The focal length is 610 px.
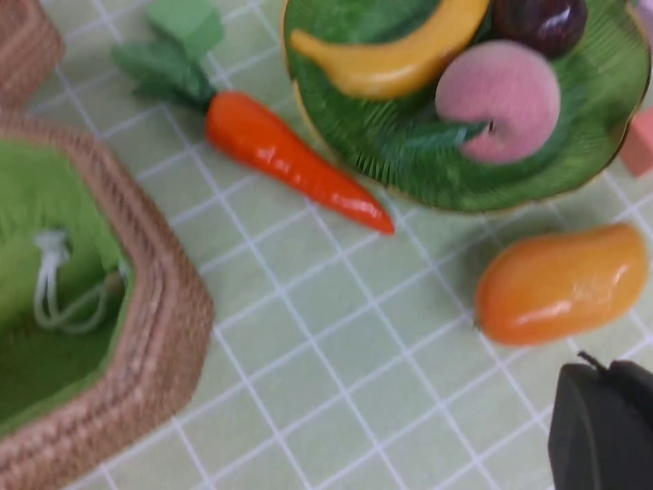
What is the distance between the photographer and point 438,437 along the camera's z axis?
0.383 meters

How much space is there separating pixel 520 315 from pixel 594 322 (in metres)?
0.050

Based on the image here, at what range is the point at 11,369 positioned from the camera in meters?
0.380

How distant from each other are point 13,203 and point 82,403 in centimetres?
14.8

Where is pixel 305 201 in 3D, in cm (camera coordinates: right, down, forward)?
(-1.5, -3.0, 43.0)

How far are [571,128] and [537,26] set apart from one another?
0.080 m

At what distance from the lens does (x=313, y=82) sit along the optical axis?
421 millimetres

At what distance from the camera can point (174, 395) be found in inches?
12.54

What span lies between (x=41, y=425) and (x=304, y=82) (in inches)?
10.36

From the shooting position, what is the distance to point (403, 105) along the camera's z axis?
43.6cm

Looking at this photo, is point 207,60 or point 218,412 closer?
point 218,412

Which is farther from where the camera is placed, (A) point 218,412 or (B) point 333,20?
(B) point 333,20

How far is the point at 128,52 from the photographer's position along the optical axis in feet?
1.301

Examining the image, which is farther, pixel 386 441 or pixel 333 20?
pixel 333 20

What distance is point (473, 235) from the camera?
1.404ft

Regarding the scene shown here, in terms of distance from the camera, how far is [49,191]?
1.122 ft

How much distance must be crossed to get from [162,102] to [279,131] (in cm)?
10.5

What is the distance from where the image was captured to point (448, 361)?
1.308ft

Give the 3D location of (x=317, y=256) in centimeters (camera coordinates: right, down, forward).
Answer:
(-0.6, 0.8, 41.9)

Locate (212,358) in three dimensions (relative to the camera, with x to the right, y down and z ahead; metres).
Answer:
(-0.072, 0.072, 0.394)

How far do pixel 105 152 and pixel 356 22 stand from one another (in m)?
0.244
